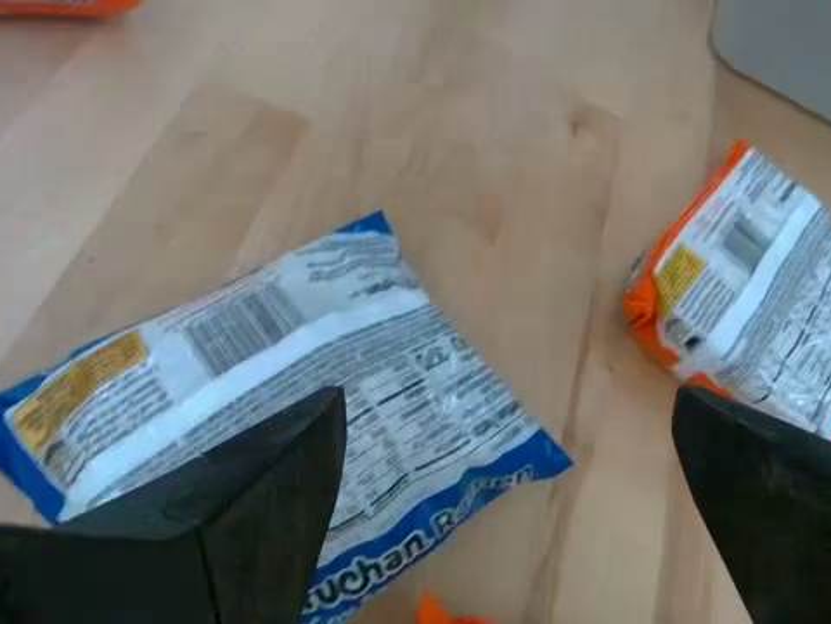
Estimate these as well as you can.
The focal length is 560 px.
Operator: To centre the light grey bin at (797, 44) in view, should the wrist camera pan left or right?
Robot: right
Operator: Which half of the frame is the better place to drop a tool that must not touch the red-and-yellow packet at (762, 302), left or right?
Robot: left
